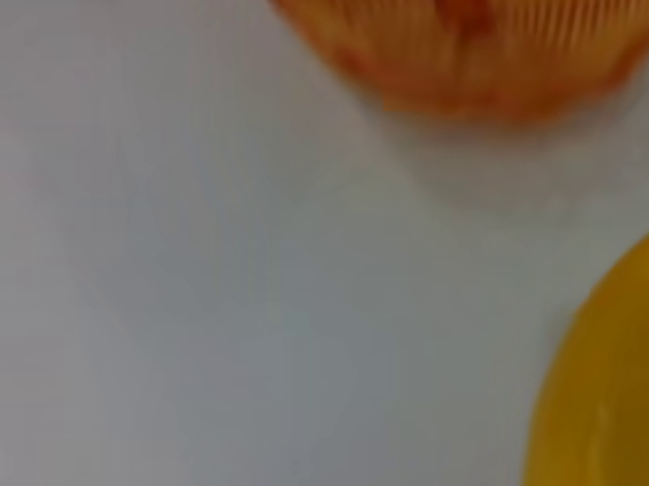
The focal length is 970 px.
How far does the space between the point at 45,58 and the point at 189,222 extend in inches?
2.99

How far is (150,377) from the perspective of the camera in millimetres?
258

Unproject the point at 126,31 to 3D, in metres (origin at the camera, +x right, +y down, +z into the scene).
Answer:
(-0.061, -0.066, 0.305)

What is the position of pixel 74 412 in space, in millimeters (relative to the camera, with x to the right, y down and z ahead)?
(-63, 43, 258)

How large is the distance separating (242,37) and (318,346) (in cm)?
10.2

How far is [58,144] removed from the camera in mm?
292

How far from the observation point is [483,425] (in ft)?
0.79

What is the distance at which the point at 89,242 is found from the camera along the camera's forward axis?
27.7 cm

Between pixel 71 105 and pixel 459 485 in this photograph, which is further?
pixel 71 105

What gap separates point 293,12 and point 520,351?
0.11 m

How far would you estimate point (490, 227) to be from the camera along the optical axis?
0.857ft

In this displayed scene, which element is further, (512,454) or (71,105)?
(71,105)

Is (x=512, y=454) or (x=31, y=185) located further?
(x=31, y=185)

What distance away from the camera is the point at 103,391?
0.26m

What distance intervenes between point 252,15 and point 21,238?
0.10 metres

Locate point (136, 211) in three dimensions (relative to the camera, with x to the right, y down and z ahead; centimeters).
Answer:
(-5.3, -0.9, 27.9)

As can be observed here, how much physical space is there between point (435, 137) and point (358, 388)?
7.5cm

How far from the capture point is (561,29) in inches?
10.93

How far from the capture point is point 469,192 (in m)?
0.27

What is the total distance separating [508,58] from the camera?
0.28 metres

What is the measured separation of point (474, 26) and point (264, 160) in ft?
0.24
